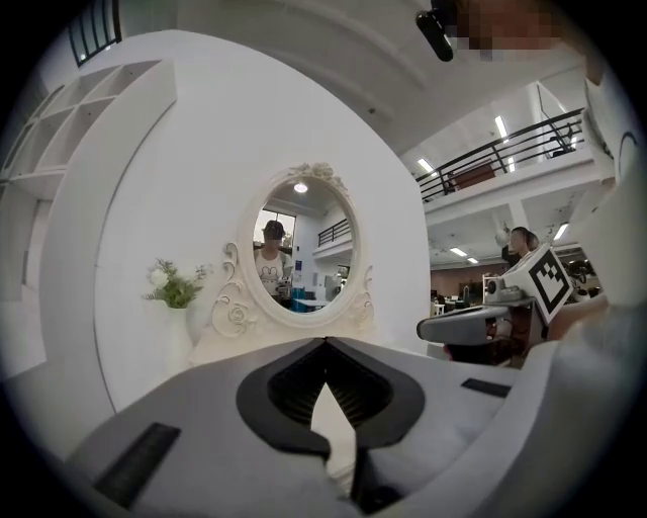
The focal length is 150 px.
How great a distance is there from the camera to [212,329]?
39.2 cm

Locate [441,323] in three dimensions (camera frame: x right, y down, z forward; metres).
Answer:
(0.128, 0.071, 0.136)

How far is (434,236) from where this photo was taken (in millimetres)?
3681

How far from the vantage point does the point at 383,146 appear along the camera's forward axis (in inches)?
42.57

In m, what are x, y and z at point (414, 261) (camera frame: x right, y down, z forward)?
(0.641, 0.018, 0.987)

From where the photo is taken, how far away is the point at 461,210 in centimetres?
237.0

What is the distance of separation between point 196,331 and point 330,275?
1.773 ft

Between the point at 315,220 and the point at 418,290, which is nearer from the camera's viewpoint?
the point at 315,220

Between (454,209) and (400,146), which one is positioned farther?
(400,146)

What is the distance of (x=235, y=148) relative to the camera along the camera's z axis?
50.1 centimetres

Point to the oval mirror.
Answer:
(308,243)

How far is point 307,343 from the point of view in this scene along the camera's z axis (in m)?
0.10

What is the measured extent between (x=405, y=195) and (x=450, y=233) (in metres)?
3.41

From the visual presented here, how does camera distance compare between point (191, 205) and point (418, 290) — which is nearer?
point (191, 205)

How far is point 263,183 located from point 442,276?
7787 mm

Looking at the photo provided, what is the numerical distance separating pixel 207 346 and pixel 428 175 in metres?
4.68

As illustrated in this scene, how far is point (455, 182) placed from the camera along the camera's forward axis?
2.53 m

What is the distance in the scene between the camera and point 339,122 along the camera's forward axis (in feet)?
2.73
